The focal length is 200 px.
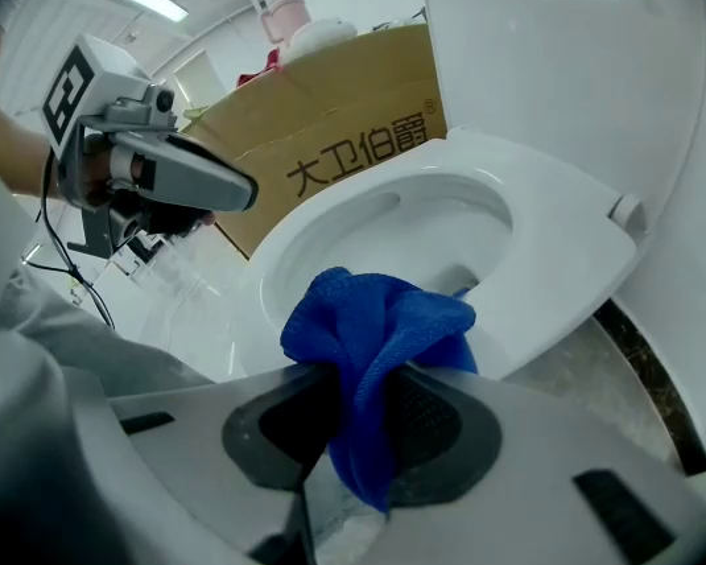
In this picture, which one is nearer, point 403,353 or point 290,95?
point 403,353

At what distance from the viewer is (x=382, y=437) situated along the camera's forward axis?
105 mm

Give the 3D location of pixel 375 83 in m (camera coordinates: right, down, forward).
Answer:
(0.043, -0.408, 0.295)

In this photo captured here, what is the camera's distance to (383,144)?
0.392 metres

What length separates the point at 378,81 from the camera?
29.1cm

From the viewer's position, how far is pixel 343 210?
32.8 cm

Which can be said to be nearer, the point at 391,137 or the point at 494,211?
the point at 494,211

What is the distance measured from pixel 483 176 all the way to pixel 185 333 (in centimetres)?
153.9

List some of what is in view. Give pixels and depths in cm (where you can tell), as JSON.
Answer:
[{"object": "white lid", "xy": [556, 49]}, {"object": "white plastic toilet seat", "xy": [569, 239]}, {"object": "bunched blue microfibre cloth", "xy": [379, 326], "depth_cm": 10.8}]

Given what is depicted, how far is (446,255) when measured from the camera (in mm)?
377

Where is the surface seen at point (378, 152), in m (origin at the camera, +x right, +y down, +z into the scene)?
(0.057, -0.301, 0.404)

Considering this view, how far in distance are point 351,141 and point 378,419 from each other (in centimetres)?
47.8

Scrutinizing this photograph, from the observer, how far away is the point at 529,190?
15.3cm

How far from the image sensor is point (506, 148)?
0.625 feet

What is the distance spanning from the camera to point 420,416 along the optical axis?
0.256 ft

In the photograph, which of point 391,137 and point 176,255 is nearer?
point 391,137

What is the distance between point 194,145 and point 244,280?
0.190 m

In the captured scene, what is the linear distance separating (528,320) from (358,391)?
0.388ft
